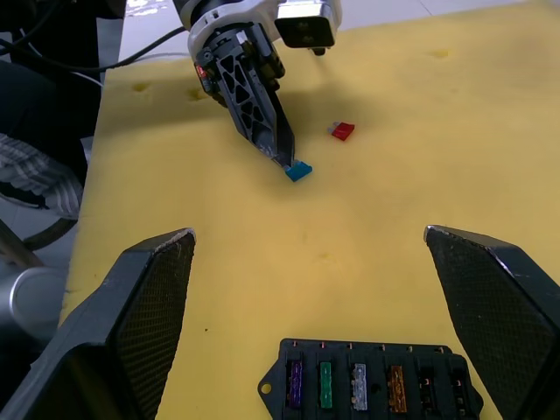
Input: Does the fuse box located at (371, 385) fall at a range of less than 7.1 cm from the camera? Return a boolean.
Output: false
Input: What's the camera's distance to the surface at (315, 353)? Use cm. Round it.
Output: Looks like 18 cm.
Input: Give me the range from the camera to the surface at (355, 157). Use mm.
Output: The camera is 284 mm from the surface at (355, 157).
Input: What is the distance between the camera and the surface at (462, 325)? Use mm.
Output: It's roughly 85 mm from the lens.
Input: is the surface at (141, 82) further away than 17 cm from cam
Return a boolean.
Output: true
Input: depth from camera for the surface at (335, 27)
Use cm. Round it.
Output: It's 26 cm away.
